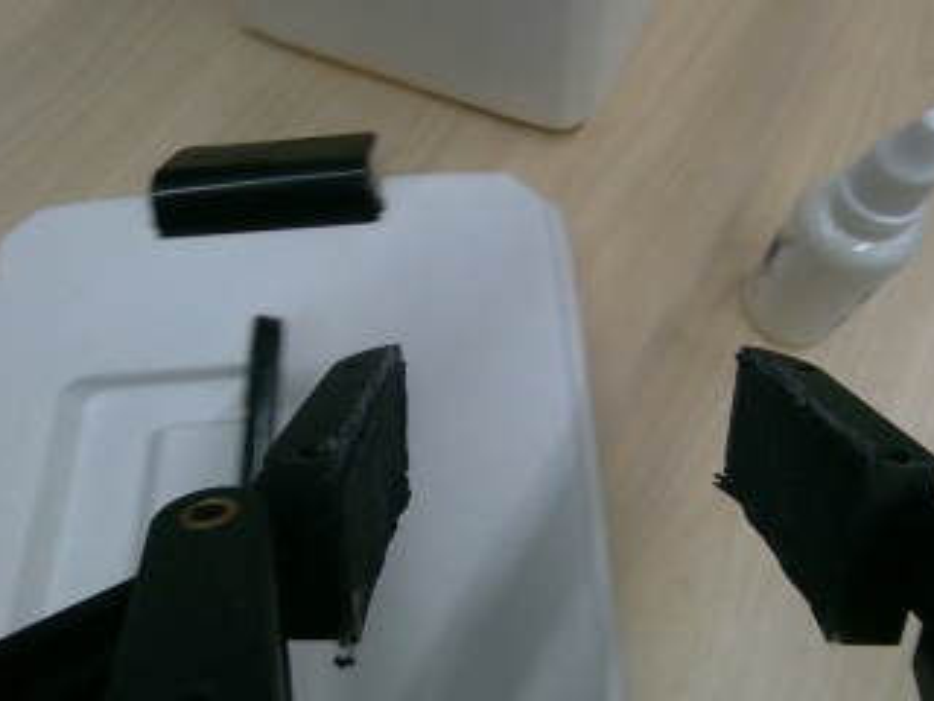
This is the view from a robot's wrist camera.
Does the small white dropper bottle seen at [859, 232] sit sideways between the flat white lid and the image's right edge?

Yes.

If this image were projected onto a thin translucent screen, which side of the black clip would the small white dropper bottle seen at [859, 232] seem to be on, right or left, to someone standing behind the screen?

Left.

